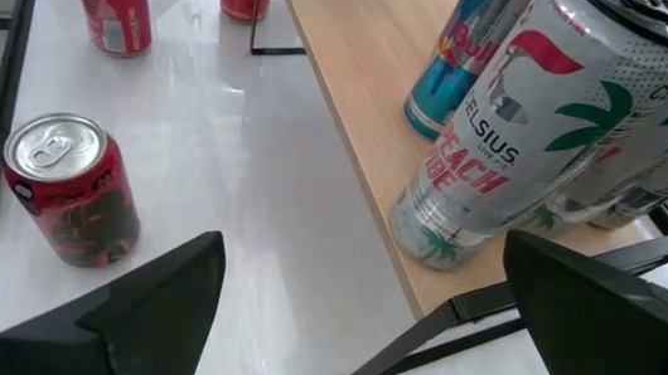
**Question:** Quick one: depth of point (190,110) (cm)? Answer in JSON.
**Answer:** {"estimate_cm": 44.9}

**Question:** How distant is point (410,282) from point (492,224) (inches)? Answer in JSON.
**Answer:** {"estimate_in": 2.3}

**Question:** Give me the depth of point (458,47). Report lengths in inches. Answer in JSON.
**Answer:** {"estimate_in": 9.6}

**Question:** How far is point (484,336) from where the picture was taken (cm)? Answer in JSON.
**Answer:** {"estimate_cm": 38.1}

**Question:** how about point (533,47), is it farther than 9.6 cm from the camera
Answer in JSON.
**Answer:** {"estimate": true}

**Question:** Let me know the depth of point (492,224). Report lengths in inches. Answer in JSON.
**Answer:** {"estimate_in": 7.5}

